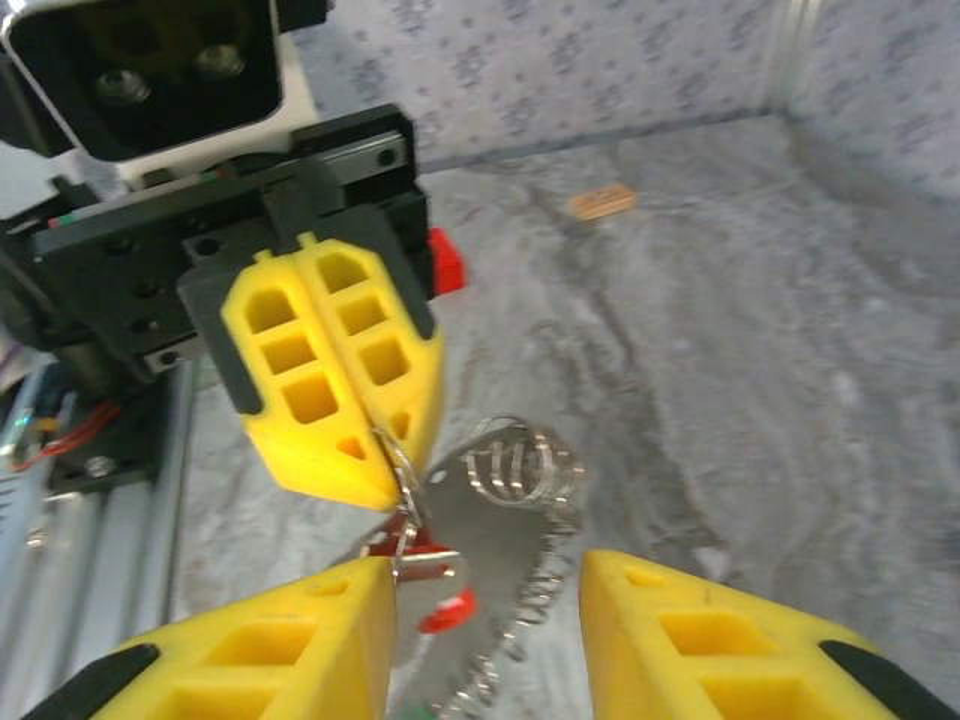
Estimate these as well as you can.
**Question:** How far am I from the red block, measured at the fingertips?
**Answer:** Roughly 425 millimetres.

